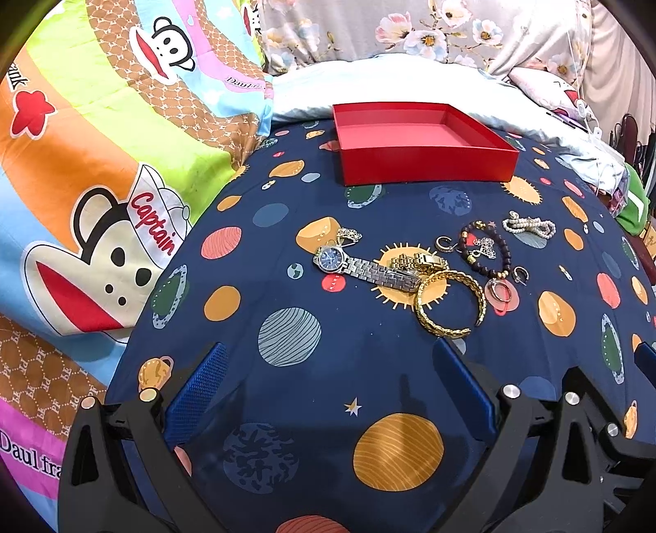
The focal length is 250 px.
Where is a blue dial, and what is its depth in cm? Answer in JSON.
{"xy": [331, 258], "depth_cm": 21.2}
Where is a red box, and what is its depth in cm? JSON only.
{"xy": [427, 152], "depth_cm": 25.5}
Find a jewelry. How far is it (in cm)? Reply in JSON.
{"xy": [433, 328], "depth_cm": 16.2}
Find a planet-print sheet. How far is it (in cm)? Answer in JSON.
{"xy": [333, 426], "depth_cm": 13.2}
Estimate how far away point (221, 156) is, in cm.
33.8
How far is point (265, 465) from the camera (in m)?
0.116
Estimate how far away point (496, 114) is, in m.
0.409
